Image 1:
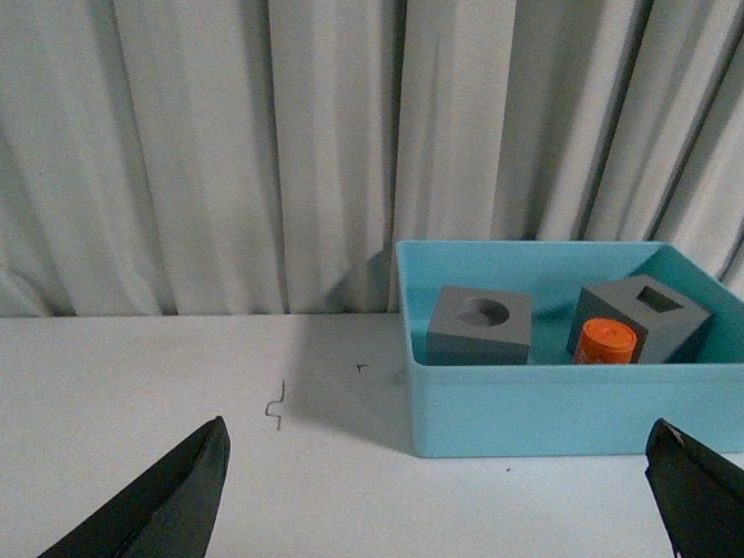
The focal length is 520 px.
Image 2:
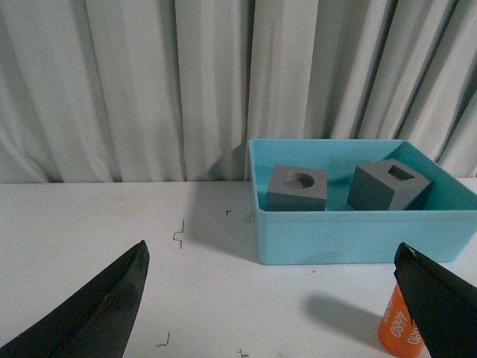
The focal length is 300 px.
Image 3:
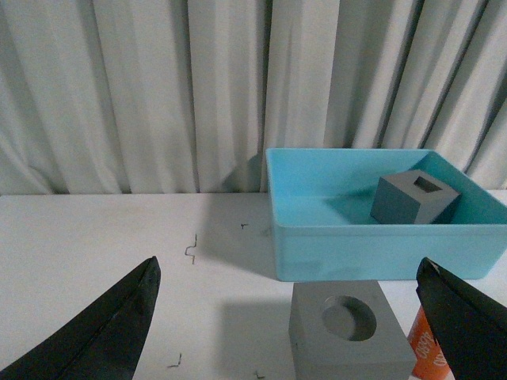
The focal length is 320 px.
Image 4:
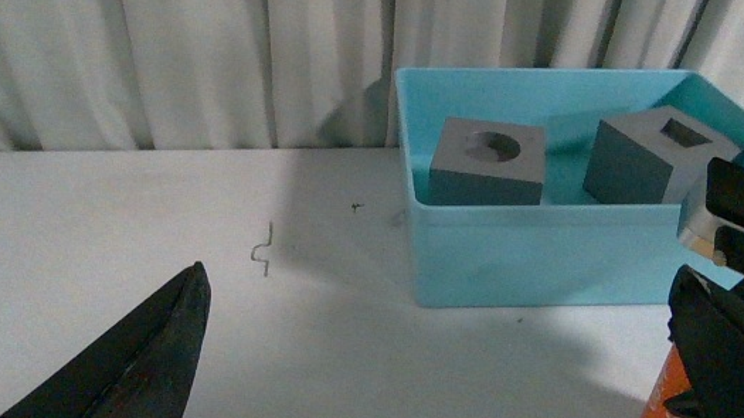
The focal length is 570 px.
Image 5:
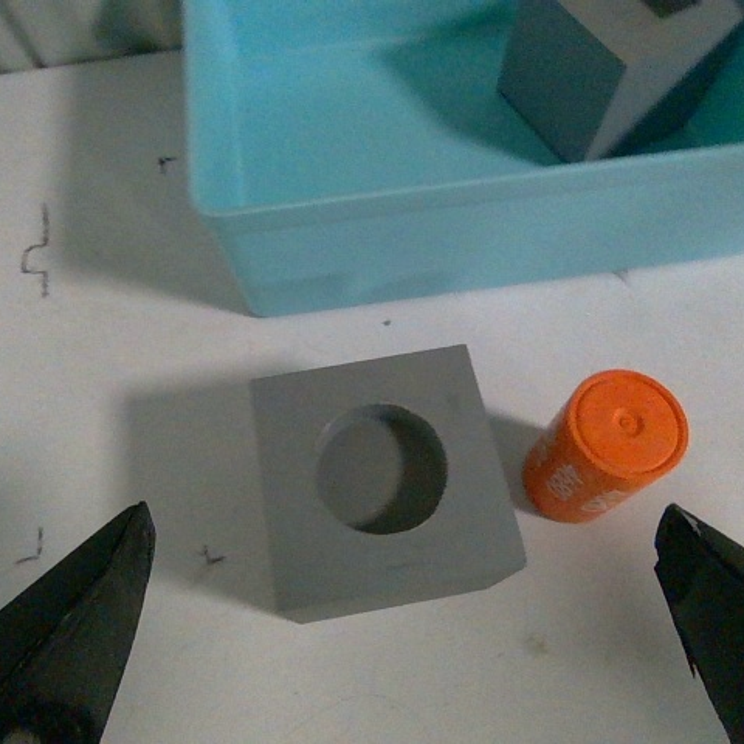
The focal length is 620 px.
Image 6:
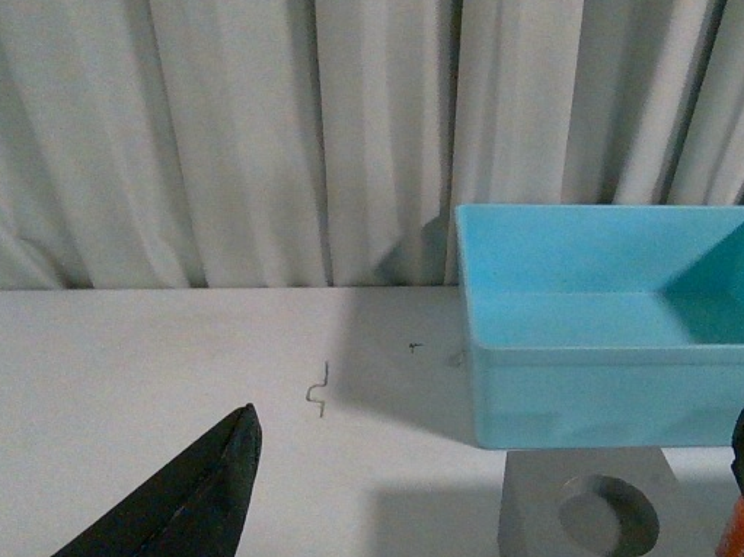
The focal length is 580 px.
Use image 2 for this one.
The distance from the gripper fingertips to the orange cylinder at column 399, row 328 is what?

0.290 meters.

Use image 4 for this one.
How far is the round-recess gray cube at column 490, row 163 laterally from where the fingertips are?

Right by 0.081 meters.

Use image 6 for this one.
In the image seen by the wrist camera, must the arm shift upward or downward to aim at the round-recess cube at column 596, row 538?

Down.

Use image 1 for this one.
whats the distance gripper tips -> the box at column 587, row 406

0.342 meters.

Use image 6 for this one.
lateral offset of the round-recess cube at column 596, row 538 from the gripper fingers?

Right by 0.076 meters.

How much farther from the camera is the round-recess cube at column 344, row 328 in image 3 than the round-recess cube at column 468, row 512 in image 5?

0.076 meters.

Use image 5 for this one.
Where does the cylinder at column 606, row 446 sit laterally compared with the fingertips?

Right by 0.093 meters.

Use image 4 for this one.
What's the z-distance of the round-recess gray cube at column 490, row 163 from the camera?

0.440 meters.

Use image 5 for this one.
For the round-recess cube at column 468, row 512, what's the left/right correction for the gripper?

Right by 0.039 meters.

